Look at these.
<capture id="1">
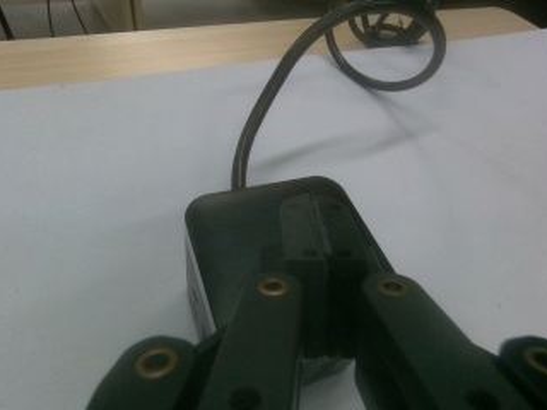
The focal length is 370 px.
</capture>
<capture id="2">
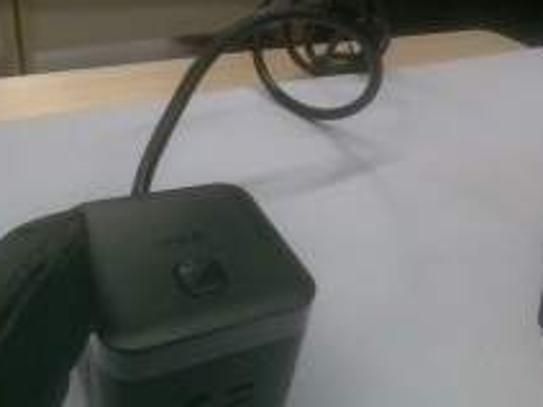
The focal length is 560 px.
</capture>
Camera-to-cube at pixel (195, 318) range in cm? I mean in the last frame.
approx. 13.6 centimeters
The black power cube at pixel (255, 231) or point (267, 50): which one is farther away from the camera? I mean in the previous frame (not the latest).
point (267, 50)
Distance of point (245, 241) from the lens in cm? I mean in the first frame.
approx. 11.6 centimeters
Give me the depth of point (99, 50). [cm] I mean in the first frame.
approx. 30.2 centimeters
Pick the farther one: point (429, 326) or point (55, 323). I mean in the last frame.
point (429, 326)
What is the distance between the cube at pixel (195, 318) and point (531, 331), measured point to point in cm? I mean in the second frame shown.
approx. 16.0 centimeters
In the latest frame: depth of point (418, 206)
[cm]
approx. 29.4 centimeters
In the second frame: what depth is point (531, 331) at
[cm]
approx. 23.1 centimeters
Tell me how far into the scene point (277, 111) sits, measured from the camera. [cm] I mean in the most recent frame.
approx. 35.5 centimeters
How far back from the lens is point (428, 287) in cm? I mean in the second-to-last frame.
approx. 18.5 centimeters
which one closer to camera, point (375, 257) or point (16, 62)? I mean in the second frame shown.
point (375, 257)
